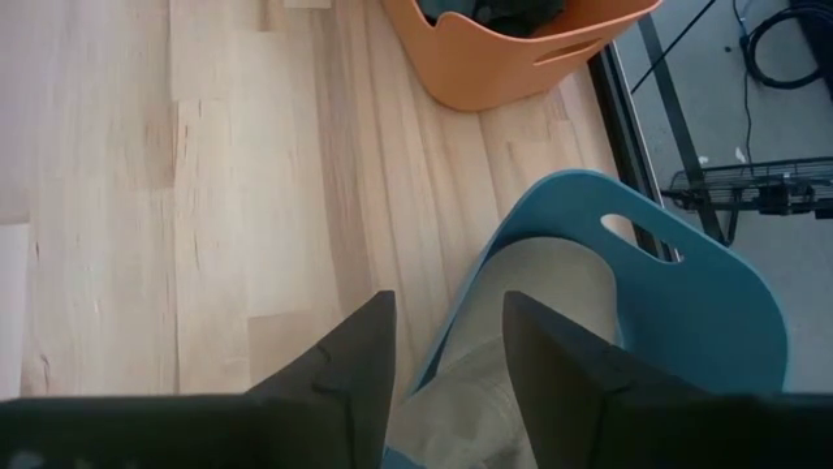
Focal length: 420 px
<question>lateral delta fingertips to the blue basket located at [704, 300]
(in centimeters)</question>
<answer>right 18.9cm</answer>
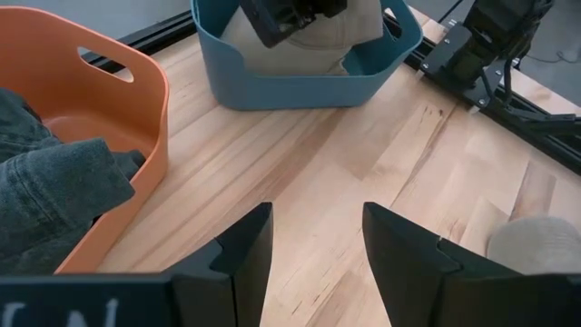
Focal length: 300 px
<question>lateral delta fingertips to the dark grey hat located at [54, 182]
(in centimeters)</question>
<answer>left 16.5cm</answer>
